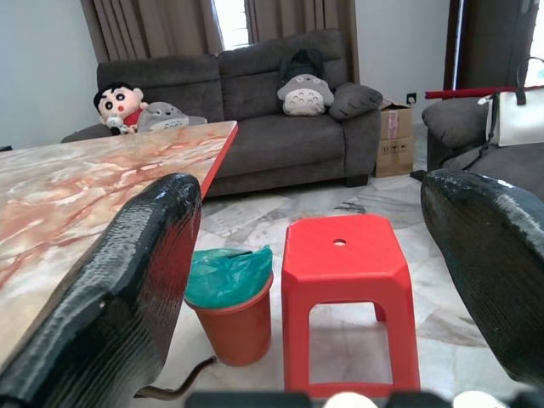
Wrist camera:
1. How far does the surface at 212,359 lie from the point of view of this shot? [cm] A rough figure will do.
105 centimeters
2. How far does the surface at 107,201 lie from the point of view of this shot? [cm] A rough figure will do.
46 centimeters
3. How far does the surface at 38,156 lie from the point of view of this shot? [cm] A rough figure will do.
78 centimeters
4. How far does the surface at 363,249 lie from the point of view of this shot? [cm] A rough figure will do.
77 centimeters
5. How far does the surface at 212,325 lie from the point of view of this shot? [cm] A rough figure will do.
93 centimeters
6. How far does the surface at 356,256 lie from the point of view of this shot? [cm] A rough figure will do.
76 centimeters
